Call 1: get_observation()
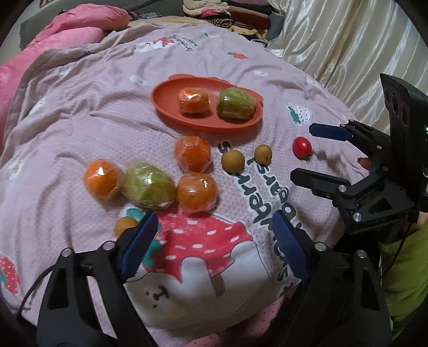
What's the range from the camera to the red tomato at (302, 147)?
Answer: 8.0 inches
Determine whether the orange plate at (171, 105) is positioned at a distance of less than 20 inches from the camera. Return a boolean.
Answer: True
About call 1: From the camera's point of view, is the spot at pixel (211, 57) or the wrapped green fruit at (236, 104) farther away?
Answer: The spot at pixel (211, 57)
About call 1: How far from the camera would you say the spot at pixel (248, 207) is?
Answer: 6.3 inches
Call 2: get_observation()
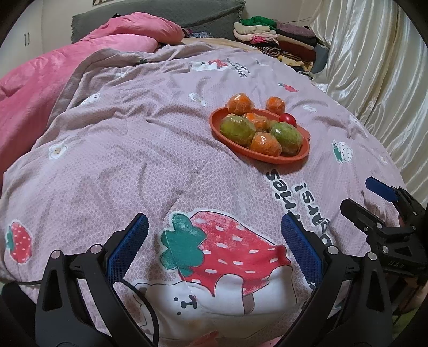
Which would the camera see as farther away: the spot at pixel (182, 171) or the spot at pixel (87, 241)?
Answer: The spot at pixel (182, 171)
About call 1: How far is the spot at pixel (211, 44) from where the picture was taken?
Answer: 16.8 inches
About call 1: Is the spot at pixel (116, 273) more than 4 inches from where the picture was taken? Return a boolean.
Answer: False
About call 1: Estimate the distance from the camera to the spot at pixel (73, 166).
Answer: 5.3 inches
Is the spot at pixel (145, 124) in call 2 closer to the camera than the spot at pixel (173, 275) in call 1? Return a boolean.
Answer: False
